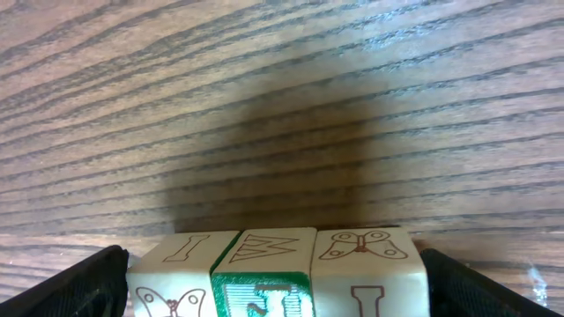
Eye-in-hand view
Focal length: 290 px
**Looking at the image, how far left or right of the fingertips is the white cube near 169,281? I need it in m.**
0.031 left

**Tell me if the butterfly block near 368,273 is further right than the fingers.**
yes

